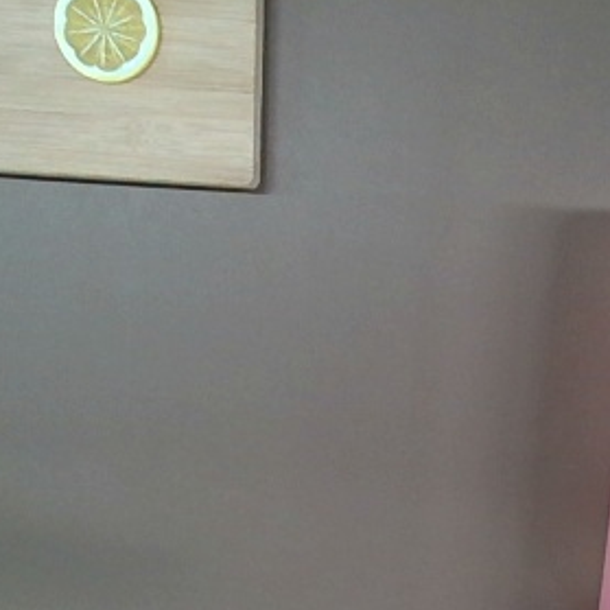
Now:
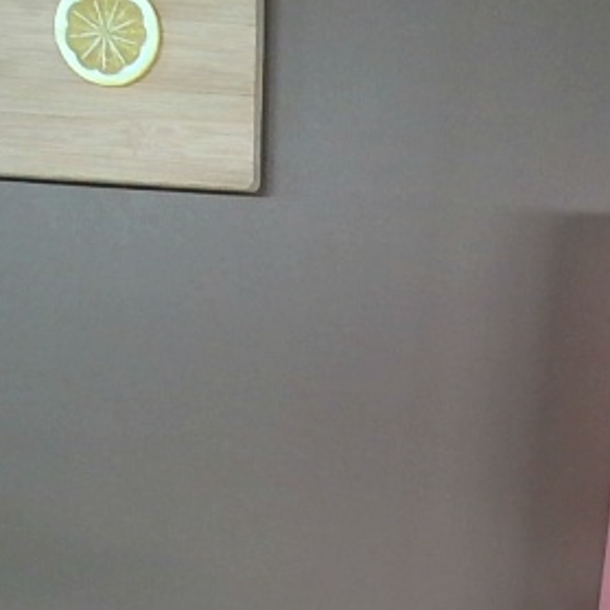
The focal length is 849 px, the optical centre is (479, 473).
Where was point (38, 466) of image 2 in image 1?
[37, 464]
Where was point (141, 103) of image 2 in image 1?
[140, 100]
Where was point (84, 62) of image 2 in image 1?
[83, 58]
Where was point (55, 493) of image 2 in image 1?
[55, 491]
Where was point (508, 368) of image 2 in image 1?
[508, 366]
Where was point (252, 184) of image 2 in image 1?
[251, 181]
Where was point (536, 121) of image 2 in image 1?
[537, 118]
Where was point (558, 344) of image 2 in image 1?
[559, 342]
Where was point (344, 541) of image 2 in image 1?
[344, 539]
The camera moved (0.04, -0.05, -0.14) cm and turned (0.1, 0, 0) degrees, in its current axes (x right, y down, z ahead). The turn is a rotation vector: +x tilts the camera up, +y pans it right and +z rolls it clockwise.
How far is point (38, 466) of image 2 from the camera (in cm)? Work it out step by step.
Same point in image 1: (37, 464)
Lens distortion: small
Without the rotation = (37, 464) rotated by (-0.1, 0, 0) degrees = (37, 465)
Shift in x = 37 - 38 = -1 px, too small to triangulate
Estimated depth: about 55.3 cm
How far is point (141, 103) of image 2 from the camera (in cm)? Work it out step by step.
Same point in image 1: (140, 100)
Lens distortion: small
Without the rotation = (140, 100) rotated by (-0.1, 0, 0) degrees = (140, 102)
Shift in x = 140 - 141 = -1 px, too small to triangulate
Estimated depth: about 49.4 cm
